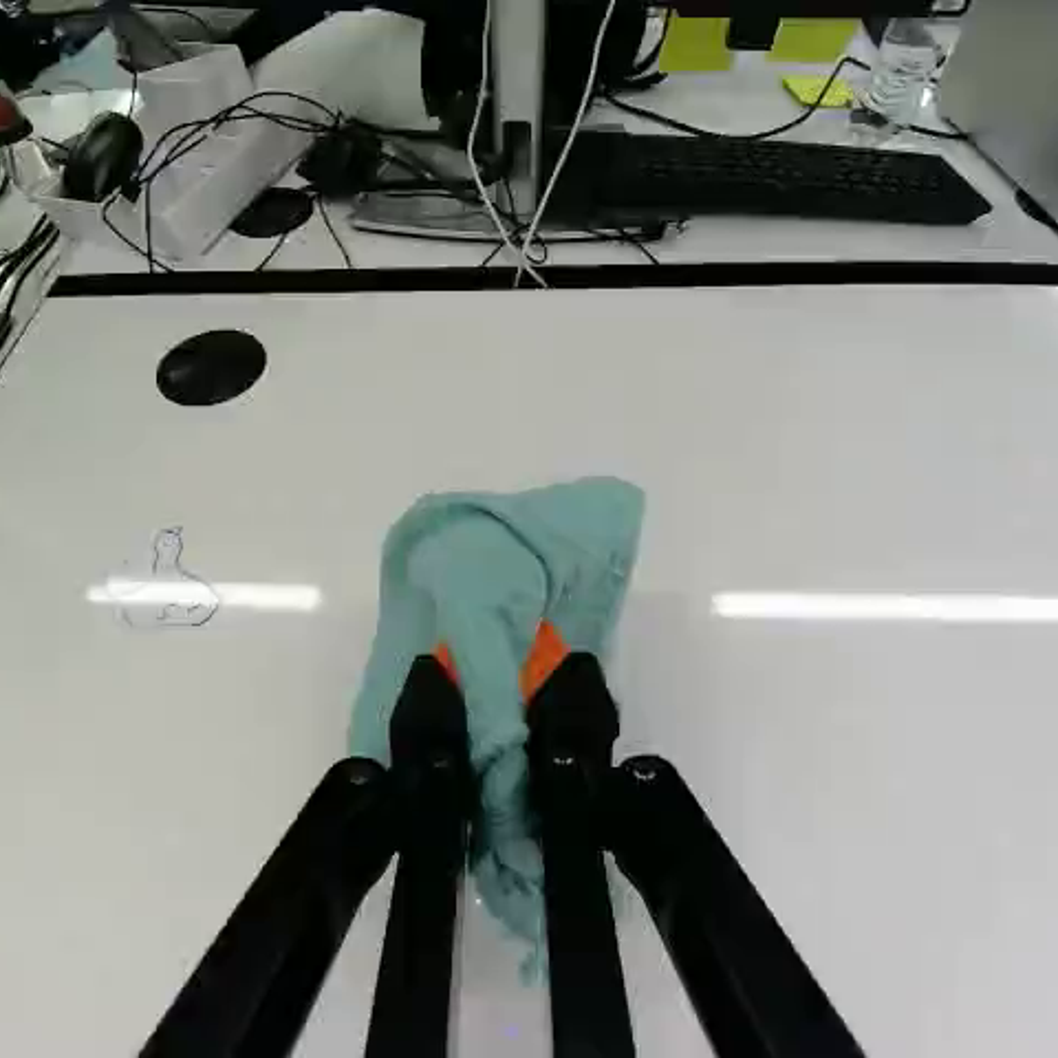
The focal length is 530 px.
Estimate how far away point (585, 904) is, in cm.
9.5
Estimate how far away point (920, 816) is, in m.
0.272
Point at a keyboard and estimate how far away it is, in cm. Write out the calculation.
Position in the image: (622, 177)
Edges: (560, 177), (959, 177)
Span in pixels = 959 - 560 = 399 px
True span: about 40.9 cm
Depth = focal length * true span / span in pixels = 530 * 40.9 / 399 = 54.3 cm
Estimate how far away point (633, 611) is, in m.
0.330
